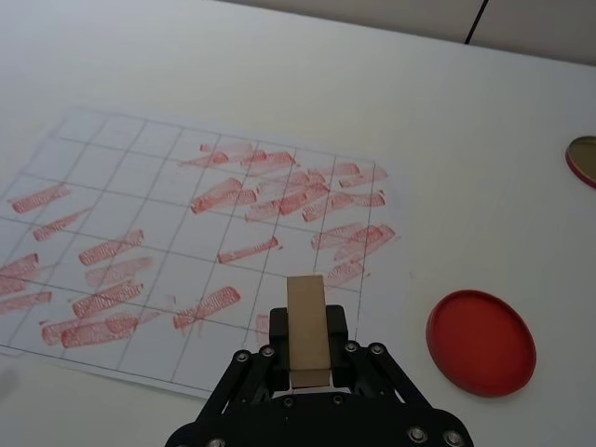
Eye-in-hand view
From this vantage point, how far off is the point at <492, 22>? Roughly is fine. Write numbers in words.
thirty-seven centimetres
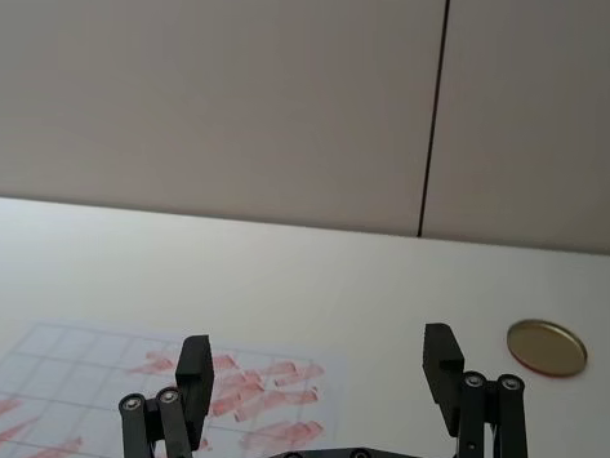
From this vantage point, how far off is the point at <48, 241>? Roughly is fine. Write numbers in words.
fifty-eight centimetres
